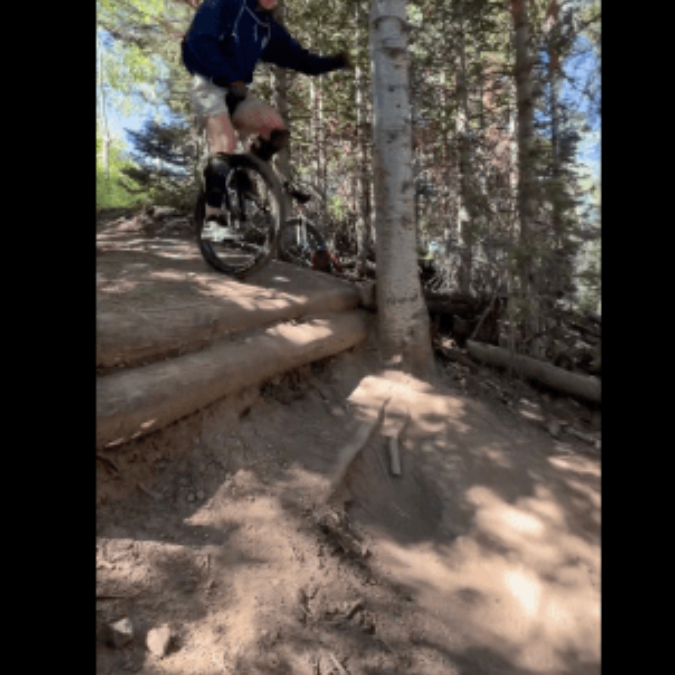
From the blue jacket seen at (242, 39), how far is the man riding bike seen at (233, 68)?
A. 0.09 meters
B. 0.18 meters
B
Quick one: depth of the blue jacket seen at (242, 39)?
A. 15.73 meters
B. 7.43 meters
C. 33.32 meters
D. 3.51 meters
D
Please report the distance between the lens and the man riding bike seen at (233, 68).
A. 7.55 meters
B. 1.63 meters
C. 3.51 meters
C
